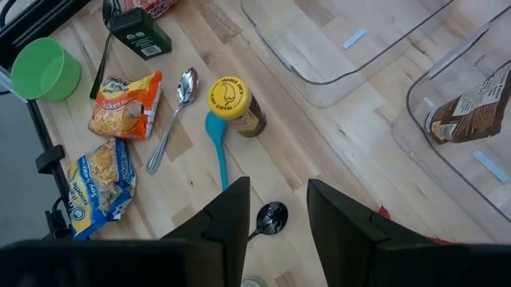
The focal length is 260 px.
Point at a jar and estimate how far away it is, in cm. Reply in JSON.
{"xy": [235, 107], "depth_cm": 28.7}
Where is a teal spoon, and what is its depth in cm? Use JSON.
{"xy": [211, 123], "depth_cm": 39.7}
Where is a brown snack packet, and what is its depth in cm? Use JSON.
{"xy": [465, 120], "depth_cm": 25.9}
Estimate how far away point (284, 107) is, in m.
0.387
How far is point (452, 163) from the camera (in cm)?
31.9
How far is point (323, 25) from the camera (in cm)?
39.8
